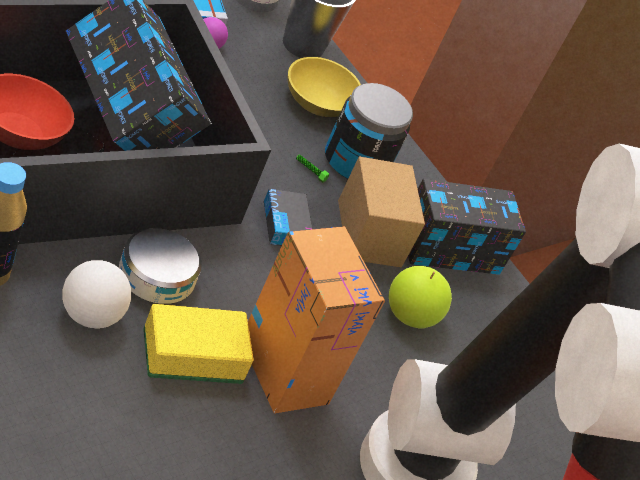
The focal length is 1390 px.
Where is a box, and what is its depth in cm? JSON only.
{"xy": [137, 77], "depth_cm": 150.5}
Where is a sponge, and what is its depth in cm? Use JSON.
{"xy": [197, 344], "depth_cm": 141.0}
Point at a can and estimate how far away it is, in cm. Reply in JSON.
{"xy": [160, 265], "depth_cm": 147.5}
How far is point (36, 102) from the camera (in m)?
1.596
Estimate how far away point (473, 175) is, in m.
2.799
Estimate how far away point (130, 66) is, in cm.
151.6
